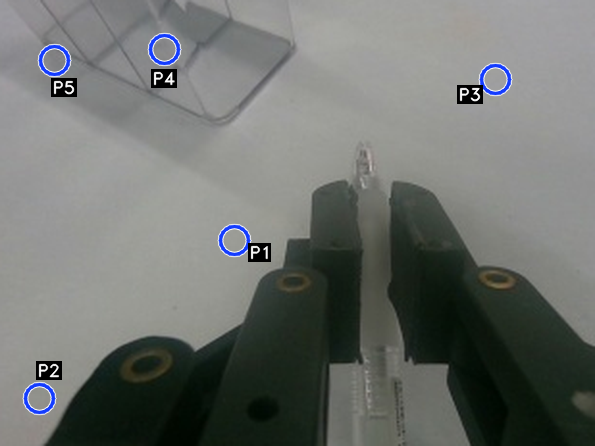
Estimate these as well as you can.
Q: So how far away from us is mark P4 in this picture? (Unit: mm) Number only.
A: 157
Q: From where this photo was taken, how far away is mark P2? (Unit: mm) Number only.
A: 141
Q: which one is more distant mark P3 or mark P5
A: mark P5
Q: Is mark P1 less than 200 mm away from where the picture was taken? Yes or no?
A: yes
